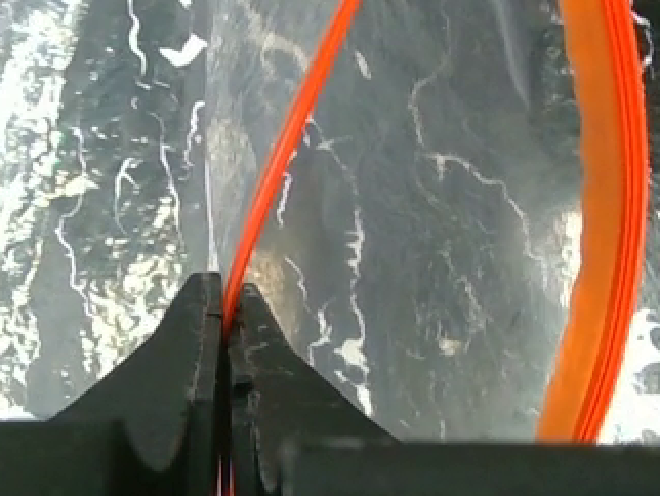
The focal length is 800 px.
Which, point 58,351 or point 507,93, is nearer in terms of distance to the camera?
point 507,93

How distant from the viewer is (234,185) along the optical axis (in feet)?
0.894

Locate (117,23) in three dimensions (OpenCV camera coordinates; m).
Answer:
(-0.075, -0.080, 0.274)

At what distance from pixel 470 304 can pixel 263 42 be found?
110 millimetres

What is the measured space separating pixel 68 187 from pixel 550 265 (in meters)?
0.167

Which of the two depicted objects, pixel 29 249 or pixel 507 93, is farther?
pixel 29 249

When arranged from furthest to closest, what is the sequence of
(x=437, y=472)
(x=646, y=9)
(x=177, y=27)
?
1. (x=177, y=27)
2. (x=646, y=9)
3. (x=437, y=472)

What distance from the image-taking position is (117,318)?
28.2 cm

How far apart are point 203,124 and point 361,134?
5.5 centimetres

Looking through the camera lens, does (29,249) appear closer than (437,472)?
No

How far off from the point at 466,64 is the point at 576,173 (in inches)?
1.89

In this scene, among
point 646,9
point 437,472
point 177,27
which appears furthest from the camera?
point 177,27

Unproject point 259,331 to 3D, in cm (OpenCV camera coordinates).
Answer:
(-1.1, 1.2, 11.8)

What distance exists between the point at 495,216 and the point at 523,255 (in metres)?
0.015

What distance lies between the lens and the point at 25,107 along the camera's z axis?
11.11 inches

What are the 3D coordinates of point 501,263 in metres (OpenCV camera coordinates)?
(0.053, 0.005, 0.260)

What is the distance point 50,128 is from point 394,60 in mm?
126

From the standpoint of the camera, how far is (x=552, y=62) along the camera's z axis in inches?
9.95

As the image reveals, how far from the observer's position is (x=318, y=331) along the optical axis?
0.890 feet

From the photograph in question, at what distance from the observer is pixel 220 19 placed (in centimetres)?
26.9

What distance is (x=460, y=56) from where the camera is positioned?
0.257m

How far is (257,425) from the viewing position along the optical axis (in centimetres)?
8.5

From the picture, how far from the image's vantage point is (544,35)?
0.253m
